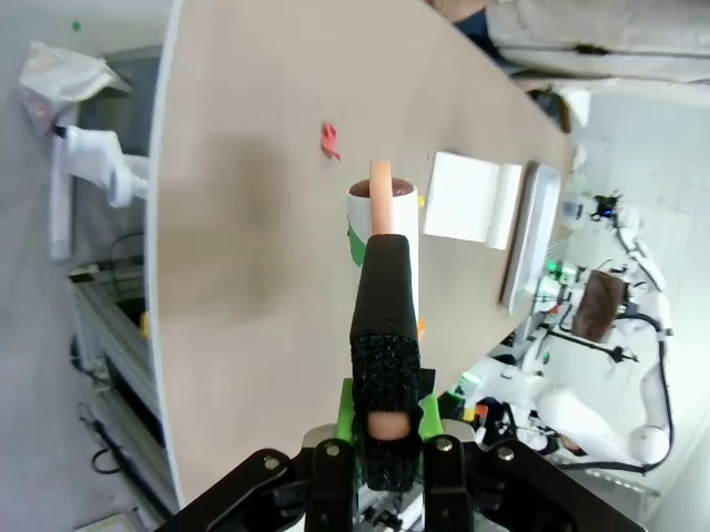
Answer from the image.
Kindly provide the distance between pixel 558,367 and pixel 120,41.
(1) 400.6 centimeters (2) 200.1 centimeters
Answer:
1
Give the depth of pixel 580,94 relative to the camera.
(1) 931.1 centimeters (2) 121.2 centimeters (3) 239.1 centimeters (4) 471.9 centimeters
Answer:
2
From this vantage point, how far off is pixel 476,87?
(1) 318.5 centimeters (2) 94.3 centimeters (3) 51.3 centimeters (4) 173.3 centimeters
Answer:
3
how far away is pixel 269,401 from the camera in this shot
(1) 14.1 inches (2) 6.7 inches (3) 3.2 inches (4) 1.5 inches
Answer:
1
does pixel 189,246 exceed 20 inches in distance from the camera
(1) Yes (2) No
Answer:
2
